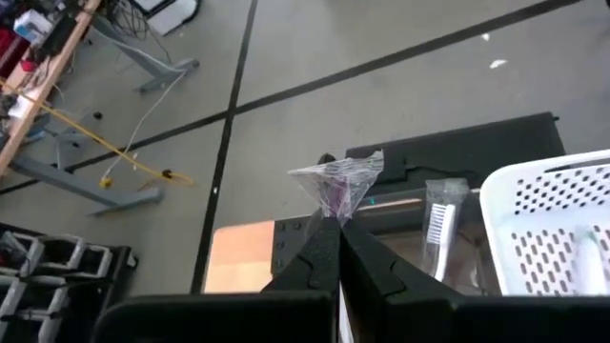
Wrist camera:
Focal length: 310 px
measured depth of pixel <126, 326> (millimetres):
36
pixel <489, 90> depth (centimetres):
126.1
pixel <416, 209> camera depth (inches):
9.5
